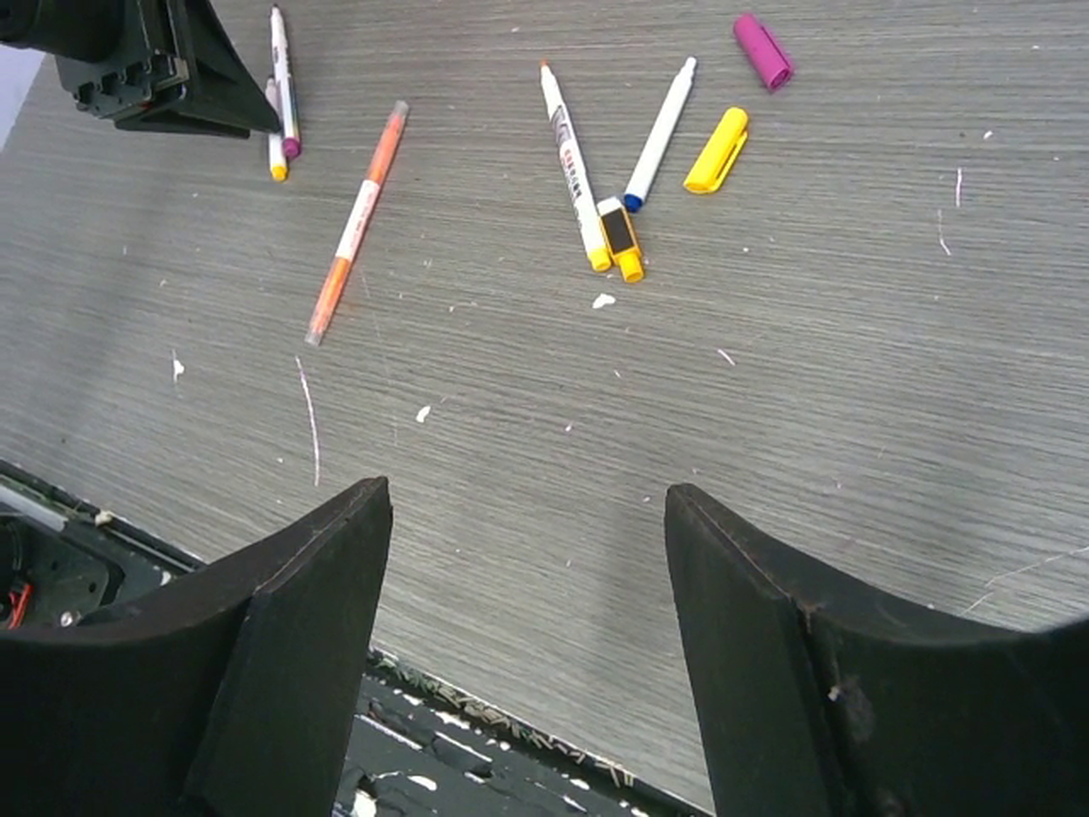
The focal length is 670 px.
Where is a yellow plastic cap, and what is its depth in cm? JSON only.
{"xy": [630, 262], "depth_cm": 30.7}
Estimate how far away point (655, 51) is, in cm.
34.1
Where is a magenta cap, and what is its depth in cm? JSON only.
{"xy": [758, 43], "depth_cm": 30.9}
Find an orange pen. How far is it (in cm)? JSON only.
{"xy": [395, 126], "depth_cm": 39.3}
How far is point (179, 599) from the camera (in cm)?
8.1
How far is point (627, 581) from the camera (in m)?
0.28
